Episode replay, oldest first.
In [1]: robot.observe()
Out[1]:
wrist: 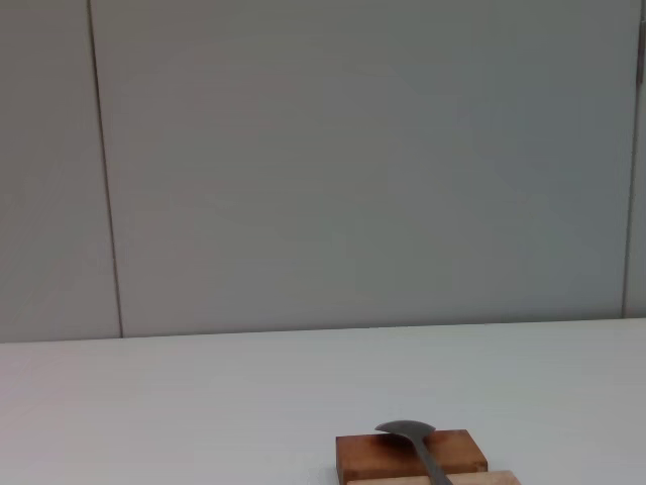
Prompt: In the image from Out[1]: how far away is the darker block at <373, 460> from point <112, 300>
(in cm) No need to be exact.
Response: about 29 cm

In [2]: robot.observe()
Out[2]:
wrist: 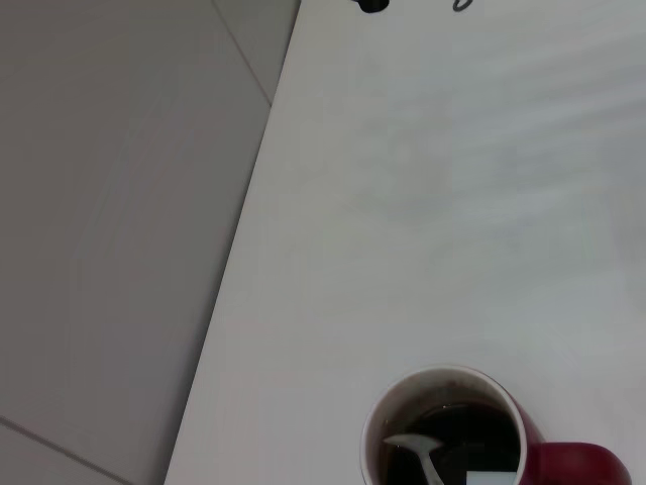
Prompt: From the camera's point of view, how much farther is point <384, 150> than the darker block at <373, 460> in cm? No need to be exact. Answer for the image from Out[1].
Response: about 21 cm

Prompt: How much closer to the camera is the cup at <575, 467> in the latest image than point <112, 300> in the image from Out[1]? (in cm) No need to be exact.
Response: 20 cm

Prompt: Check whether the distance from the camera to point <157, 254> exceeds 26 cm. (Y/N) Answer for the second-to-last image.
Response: Y

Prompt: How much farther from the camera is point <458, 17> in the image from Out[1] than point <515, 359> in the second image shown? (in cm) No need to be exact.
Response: 6 cm

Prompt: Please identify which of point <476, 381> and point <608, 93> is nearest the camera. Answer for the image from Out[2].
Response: point <476, 381>

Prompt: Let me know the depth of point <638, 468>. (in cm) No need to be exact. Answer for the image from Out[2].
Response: about 32 cm

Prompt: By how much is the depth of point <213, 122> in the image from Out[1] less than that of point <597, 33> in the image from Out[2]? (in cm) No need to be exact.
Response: 7 cm

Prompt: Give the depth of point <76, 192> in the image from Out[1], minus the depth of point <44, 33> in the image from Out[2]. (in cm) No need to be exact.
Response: 7 cm

